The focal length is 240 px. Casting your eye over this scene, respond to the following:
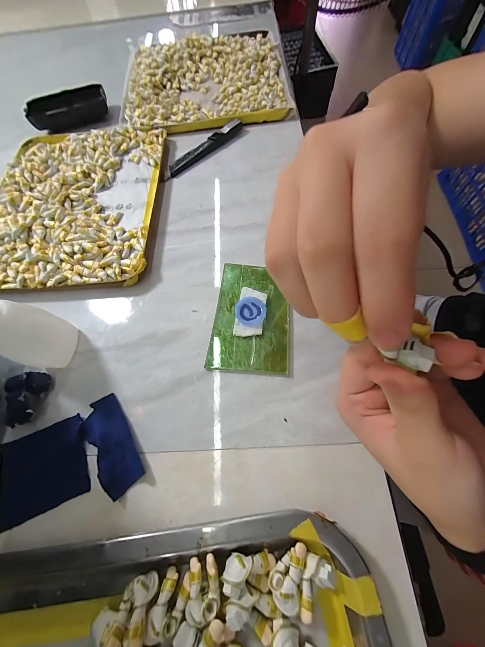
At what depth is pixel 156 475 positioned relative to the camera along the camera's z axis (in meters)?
0.176

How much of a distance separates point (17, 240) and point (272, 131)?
1.096 ft

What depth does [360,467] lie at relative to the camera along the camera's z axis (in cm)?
16.9

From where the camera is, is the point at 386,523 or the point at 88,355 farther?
the point at 88,355

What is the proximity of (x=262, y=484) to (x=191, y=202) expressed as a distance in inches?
11.30

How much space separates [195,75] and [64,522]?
0.566 meters

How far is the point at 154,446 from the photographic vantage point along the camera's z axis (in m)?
0.184

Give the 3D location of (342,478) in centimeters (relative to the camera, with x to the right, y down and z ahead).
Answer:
(7.0, 10.9, 16.8)

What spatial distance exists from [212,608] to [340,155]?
0.761ft

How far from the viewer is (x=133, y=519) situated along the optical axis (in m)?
0.166

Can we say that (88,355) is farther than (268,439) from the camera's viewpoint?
Yes

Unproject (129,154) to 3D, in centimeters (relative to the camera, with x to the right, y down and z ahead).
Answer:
(-14.9, -22.1, 31.3)

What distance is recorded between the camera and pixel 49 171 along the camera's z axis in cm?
31.0

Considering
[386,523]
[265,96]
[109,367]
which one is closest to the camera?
[386,523]

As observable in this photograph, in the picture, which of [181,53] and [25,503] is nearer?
[25,503]

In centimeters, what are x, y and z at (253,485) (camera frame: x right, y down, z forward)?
(0.8, 11.6, 17.1)

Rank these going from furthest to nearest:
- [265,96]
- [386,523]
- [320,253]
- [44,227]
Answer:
[265,96] > [44,227] > [386,523] > [320,253]

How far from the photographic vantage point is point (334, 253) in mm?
82

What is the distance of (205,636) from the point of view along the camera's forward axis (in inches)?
5.08

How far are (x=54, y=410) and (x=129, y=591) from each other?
136 mm

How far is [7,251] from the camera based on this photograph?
0.811 feet

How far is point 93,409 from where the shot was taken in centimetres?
19.6

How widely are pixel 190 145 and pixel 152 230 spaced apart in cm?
14.9
